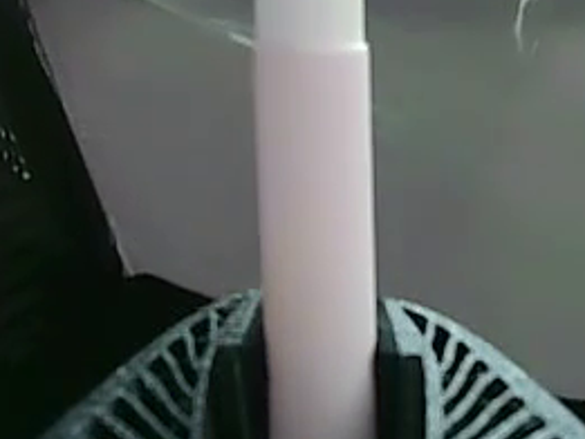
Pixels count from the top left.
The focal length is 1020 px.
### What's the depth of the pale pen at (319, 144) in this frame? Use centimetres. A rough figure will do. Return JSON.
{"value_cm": 12}

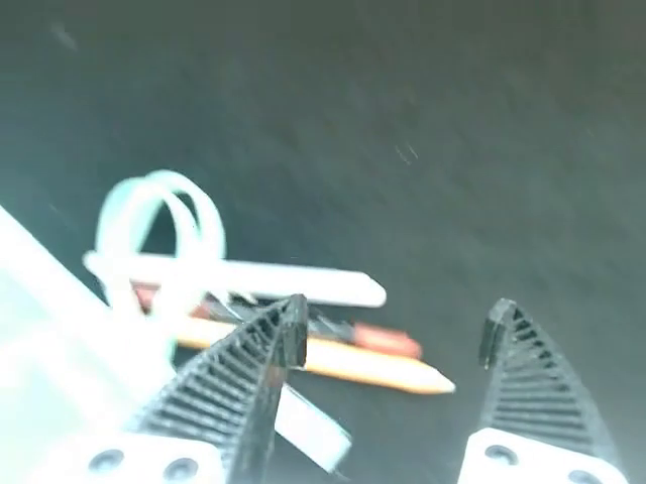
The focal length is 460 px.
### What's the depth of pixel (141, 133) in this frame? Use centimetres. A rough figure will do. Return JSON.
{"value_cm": 28}

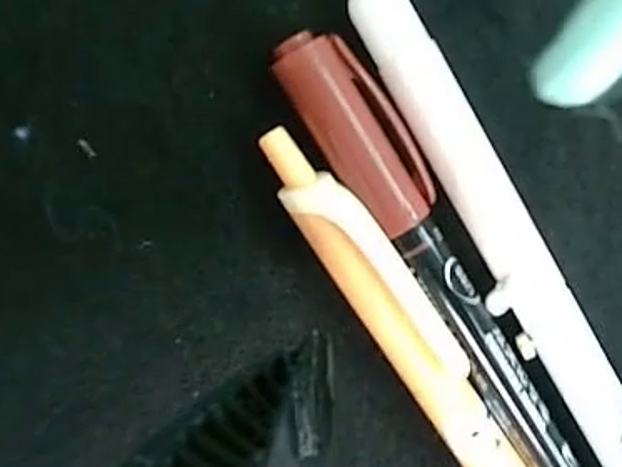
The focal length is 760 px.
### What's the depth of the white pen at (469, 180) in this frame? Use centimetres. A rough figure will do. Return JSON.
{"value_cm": 15}

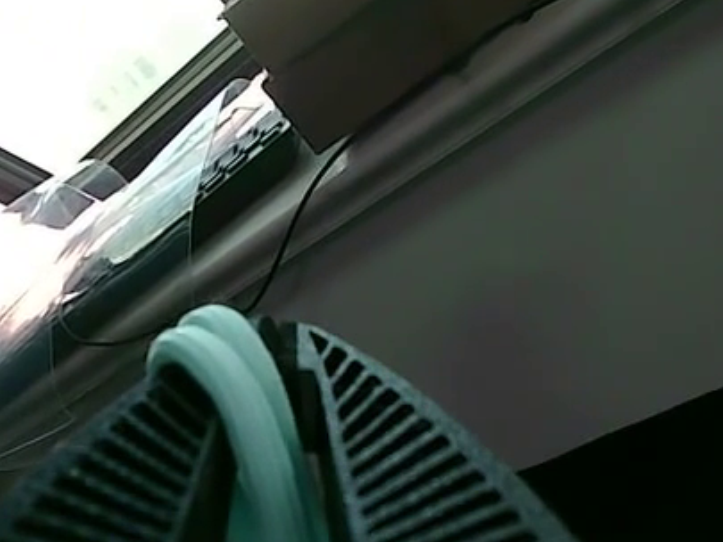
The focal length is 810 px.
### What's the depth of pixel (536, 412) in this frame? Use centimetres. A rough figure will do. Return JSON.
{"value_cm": 52}

